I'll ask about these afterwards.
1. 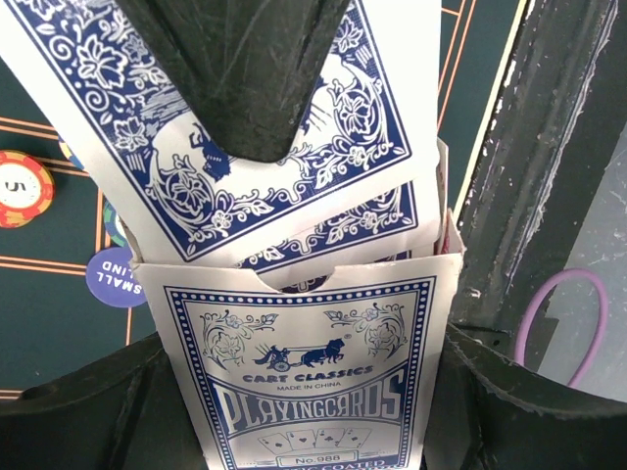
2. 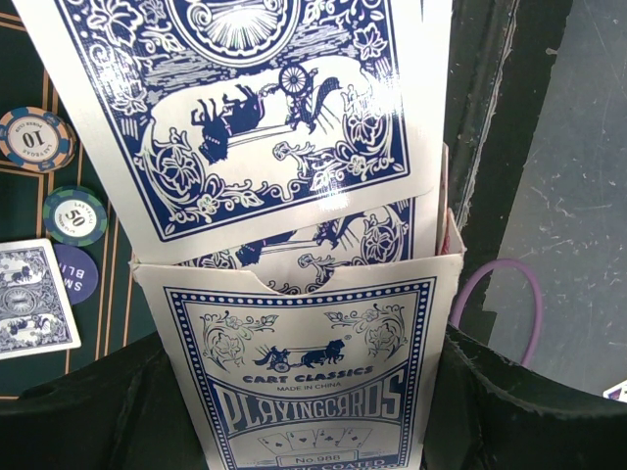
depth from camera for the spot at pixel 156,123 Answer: ~7.5 centimetres
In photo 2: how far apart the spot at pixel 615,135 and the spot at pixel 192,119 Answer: ~43.1 centimetres
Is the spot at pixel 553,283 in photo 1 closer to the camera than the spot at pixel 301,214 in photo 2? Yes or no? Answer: no
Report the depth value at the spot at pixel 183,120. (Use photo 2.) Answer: ~7.5 centimetres
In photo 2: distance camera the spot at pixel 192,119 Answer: ~7.5 centimetres
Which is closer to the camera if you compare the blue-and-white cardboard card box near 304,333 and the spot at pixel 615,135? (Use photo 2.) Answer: the blue-and-white cardboard card box near 304,333
